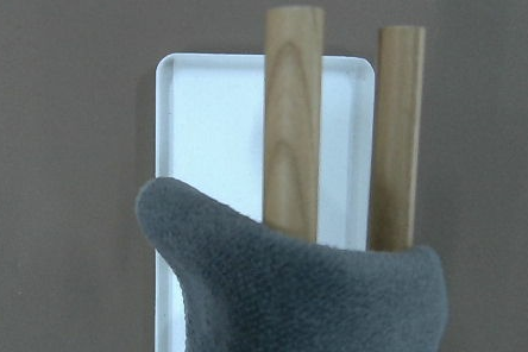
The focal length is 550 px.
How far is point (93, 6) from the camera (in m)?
0.26
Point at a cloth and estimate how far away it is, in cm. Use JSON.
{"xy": [314, 339], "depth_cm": 12.5}
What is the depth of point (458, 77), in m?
0.28
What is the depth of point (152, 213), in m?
0.15
